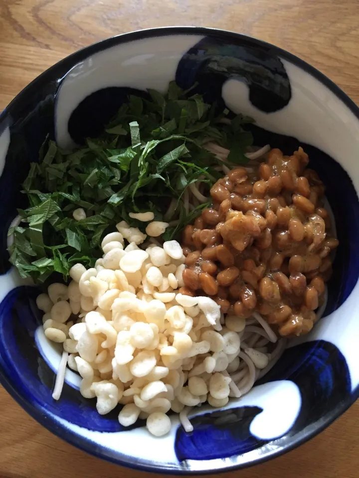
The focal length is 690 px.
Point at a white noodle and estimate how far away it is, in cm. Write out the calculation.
Pixel: (60, 376)
Opposite edges: (55, 399), (65, 352)
Apparent span = sqrt((65 - 55)^2 + (399 - 352)^2) = 48 px
Real span ≈ 2.4 cm
Depth = focal length * real span / apparent span = 690 * 2.4 / 48 = 34.5 cm
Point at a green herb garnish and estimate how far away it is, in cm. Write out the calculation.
Pixel: (120, 179)
Opposite edges: (10, 251), (228, 112)
Apparent span = sqrt((228 - 10)^2 + (251 - 112)^2) = 259 px
Real span ≈ 13.6 cm
Depth = focal length * real span / apparent span = 690 * 13.6 / 259 = 36.2 cm
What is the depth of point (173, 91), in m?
0.364
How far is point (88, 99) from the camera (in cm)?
35.8
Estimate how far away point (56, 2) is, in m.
0.401
